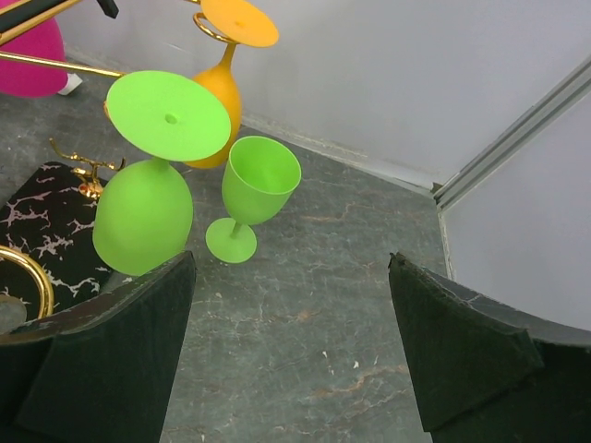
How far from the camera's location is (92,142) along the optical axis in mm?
525

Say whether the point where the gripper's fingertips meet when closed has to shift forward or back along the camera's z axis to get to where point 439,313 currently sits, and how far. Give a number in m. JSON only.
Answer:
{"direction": "back", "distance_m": 0.050}

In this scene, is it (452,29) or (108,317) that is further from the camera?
(452,29)

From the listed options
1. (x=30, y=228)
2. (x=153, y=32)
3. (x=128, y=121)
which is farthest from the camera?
(x=153, y=32)

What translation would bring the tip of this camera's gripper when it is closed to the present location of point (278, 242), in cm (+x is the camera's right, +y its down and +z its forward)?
(-2.4, 1.3, 40.1)

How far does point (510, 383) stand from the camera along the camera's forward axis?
0.222ft

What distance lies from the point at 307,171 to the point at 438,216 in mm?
291

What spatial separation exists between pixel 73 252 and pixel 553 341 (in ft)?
1.514

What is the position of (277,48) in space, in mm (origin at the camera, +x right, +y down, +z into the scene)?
(-28, -271, 557)

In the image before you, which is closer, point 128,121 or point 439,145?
point 128,121

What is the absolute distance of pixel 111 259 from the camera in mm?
311

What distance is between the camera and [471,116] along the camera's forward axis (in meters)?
0.637

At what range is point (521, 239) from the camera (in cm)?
58.4

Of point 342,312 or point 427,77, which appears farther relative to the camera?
point 427,77

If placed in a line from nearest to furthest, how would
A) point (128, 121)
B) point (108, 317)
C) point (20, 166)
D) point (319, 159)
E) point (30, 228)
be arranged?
1. point (108, 317)
2. point (128, 121)
3. point (30, 228)
4. point (20, 166)
5. point (319, 159)

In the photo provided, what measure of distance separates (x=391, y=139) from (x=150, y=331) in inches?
25.97

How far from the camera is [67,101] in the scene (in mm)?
548

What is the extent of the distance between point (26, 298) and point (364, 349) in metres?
0.412

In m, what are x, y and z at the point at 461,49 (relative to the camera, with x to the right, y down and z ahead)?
(0.251, -0.262, 0.540)

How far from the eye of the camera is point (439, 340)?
10.0 centimetres

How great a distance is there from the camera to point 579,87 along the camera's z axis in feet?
1.803

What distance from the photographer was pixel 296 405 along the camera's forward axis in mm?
430

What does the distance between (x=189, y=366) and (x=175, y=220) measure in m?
0.205

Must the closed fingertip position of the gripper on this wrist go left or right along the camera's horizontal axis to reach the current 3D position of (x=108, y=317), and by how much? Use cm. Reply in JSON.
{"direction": "left", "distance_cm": 4.1}

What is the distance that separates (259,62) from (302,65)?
70 millimetres

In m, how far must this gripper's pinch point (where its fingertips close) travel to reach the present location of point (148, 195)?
0.167

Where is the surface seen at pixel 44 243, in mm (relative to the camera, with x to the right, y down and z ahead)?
(-284, 23, 405)
